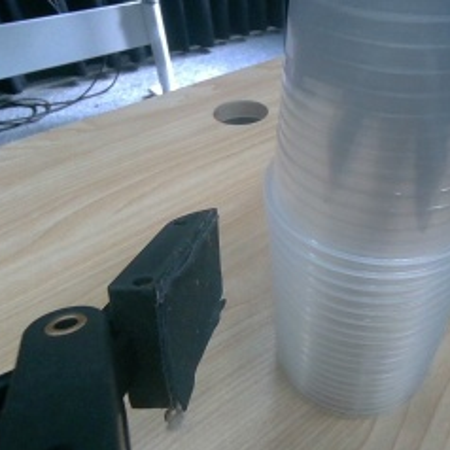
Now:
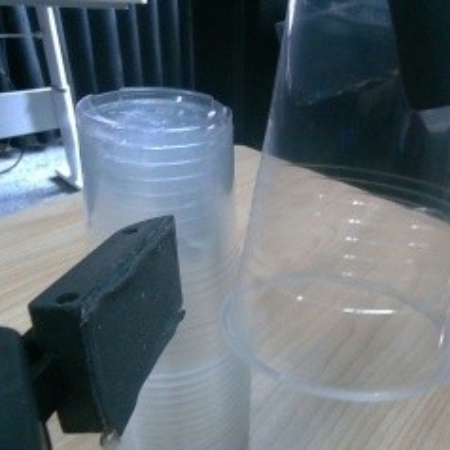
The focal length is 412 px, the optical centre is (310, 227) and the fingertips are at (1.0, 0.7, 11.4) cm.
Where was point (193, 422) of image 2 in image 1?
[384, 335]
